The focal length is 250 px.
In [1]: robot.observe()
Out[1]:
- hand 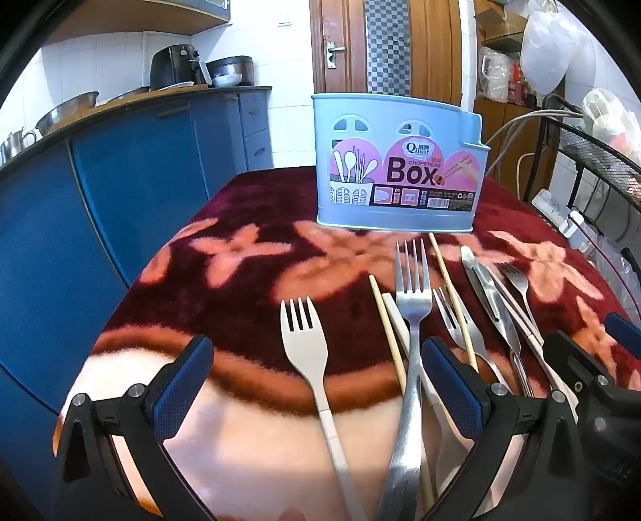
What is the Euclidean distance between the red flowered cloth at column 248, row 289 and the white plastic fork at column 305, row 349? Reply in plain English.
Between the red flowered cloth at column 248, row 289 and the white plastic fork at column 305, row 349, the distance is 6.9 centimetres.
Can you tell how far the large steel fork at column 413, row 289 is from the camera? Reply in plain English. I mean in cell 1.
The range from the camera to the large steel fork at column 413, row 289 is 17.2 centimetres.
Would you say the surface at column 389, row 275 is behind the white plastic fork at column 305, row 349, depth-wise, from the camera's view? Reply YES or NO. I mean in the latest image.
YES
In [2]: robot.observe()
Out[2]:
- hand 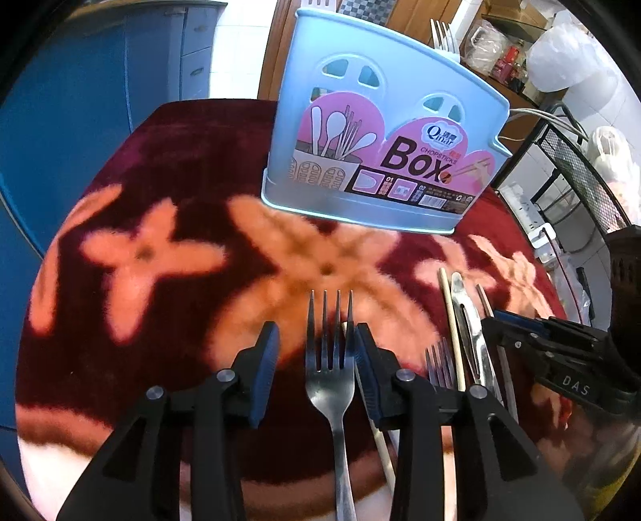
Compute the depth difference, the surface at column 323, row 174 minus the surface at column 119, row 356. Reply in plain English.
Behind the surface at column 119, row 356, at a greater camera distance, sits the surface at column 323, row 174, by 6.8 centimetres.
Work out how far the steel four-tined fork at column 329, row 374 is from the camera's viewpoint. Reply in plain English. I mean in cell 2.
Relative to the camera, the steel four-tined fork at column 329, row 374 sits at a depth of 11.7 centimetres.
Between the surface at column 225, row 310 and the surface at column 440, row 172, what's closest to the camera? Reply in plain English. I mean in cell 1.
From the camera's viewpoint, the closer of the surface at column 225, row 310 and the surface at column 440, row 172 is the surface at column 225, row 310.
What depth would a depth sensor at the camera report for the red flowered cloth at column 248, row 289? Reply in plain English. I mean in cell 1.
The red flowered cloth at column 248, row 289 is at a depth of 18.3 centimetres.
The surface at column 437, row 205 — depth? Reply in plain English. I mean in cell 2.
The estimated depth of the surface at column 437, row 205 from the camera is 18.6 centimetres.
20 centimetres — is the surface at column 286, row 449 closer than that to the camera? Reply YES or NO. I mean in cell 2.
YES
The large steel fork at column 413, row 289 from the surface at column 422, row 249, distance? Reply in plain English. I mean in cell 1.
The actual distance between the large steel fork at column 413, row 289 and the surface at column 422, row 249 is close to 5.4 centimetres.
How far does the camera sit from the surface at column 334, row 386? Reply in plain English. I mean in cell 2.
The surface at column 334, row 386 sits 11.4 centimetres from the camera.
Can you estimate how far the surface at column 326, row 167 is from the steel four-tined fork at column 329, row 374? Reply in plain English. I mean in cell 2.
The straight-line distance between the steel four-tined fork at column 329, row 374 and the surface at column 326, row 167 is 12.4 centimetres.
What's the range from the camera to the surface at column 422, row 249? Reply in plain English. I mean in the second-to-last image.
The scene depth at the surface at column 422, row 249 is 20.9 centimetres.
